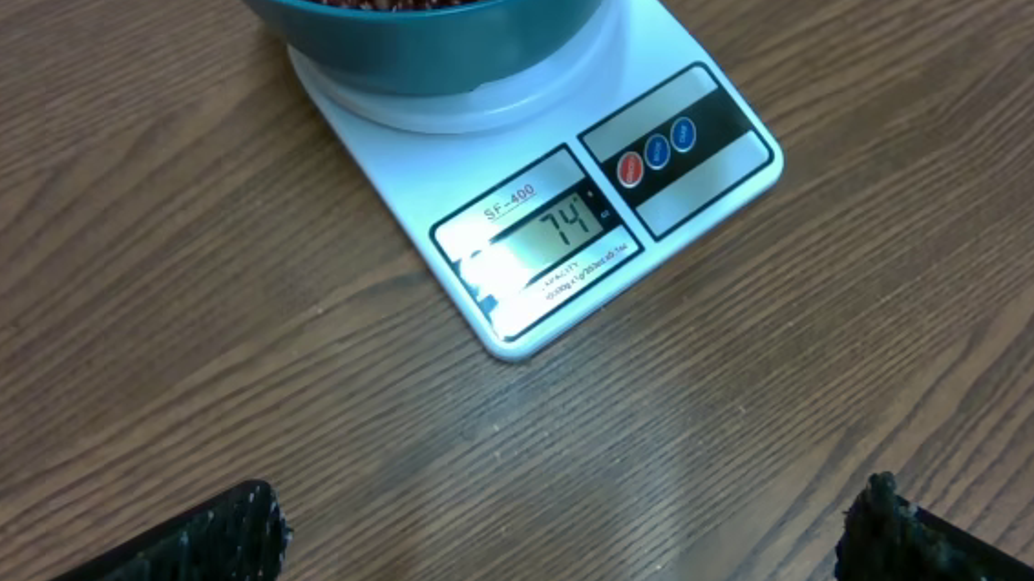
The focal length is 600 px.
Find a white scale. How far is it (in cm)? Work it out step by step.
Position in the image: (554, 176)
Opposite edges: (395, 215), (675, 20)
Span in pixels = sqrt((675 - 395)^2 + (215 - 20)^2) = 341 px
True span ≈ 15.1 cm
Depth = focal length * true span / span in pixels = 600 * 15.1 / 341 = 26.6 cm
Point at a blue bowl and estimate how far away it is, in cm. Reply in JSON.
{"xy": [411, 52], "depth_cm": 18.3}
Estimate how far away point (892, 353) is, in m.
0.248
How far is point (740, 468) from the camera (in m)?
0.233
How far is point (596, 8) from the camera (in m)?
0.226
